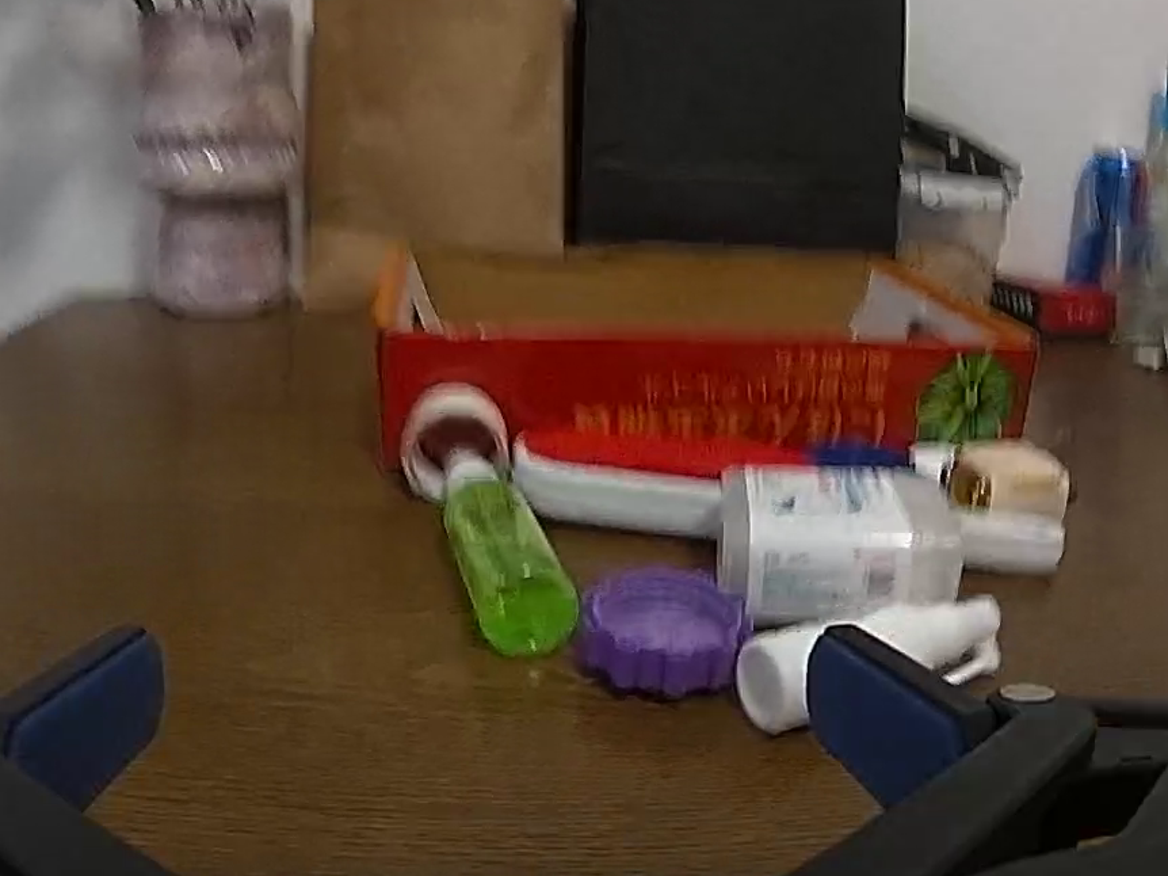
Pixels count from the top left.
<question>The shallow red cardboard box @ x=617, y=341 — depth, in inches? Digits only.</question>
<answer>17.6</answer>
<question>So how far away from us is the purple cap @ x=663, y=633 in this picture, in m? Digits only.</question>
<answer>0.301</answer>
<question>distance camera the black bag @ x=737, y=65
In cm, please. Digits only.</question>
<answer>71.9</answer>
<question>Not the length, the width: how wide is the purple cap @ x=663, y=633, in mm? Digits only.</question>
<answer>50</answer>
